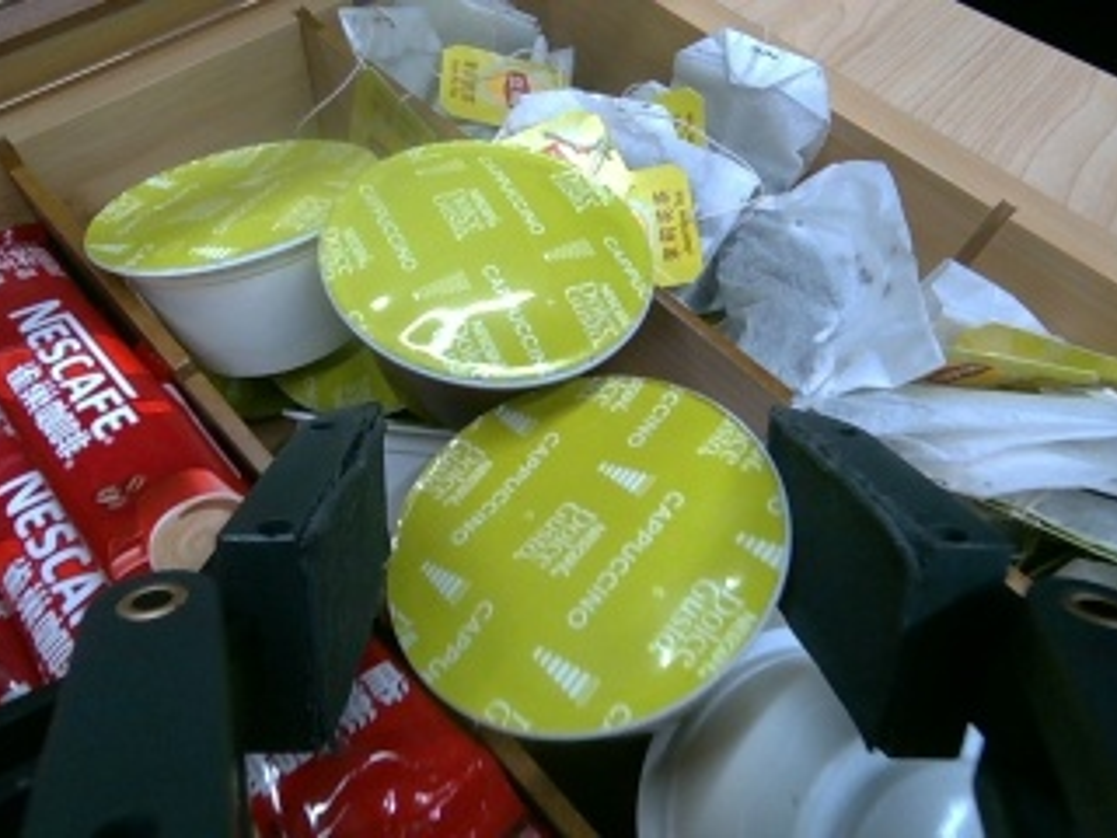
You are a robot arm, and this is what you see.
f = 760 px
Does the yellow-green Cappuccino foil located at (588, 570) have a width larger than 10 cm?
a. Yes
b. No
b.

